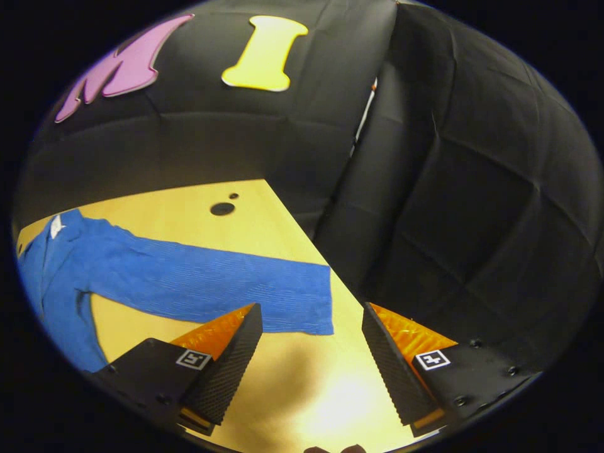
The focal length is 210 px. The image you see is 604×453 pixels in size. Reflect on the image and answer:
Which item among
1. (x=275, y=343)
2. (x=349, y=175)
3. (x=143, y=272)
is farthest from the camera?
(x=349, y=175)

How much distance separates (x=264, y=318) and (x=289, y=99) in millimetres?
529

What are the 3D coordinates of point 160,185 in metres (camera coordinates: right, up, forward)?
(-0.372, 0.125, 0.420)

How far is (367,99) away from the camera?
0.493 meters

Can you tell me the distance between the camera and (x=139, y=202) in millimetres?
356

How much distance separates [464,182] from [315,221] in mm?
566

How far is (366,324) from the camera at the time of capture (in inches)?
5.00

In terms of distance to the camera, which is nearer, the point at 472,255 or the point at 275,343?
the point at 275,343

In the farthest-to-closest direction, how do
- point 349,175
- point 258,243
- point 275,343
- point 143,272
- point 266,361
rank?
point 349,175, point 258,243, point 143,272, point 275,343, point 266,361

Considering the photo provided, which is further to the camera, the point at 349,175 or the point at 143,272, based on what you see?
the point at 349,175

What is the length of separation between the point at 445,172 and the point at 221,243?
0.587 metres

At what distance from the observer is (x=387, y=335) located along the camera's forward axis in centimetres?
9.1

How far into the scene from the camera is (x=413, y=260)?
0.571m

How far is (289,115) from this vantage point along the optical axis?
0.450 meters

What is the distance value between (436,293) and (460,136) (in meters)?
0.558

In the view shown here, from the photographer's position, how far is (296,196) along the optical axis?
0.667 m

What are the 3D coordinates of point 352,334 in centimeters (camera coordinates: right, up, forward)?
(6.0, -14.9, 20.6)

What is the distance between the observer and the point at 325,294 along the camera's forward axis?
0.258 metres

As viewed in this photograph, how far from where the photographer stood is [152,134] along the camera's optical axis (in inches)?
12.46

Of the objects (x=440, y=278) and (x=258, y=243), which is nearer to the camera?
(x=258, y=243)

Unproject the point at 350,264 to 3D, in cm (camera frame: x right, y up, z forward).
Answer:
(19.2, -17.0, 76.0)

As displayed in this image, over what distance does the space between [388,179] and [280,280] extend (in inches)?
19.37

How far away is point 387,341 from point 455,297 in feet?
2.014
